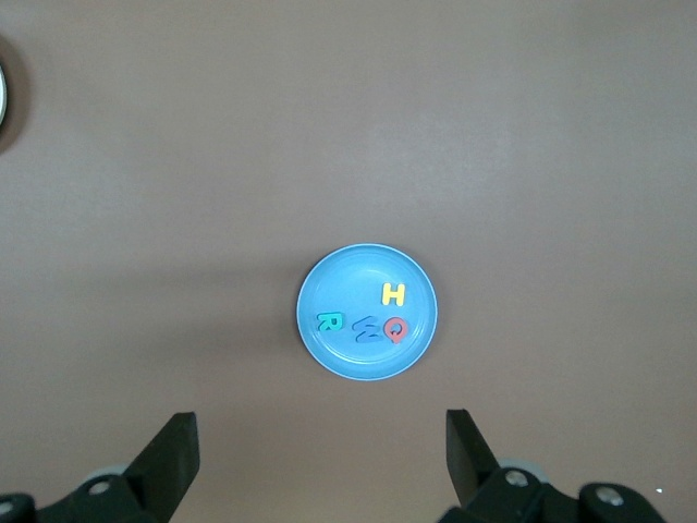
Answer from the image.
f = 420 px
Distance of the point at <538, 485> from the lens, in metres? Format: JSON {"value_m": 0.101}
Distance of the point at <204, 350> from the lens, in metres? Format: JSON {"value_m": 0.626}
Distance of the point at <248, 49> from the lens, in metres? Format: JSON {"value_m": 0.573}
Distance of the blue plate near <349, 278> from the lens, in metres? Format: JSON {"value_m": 0.607}
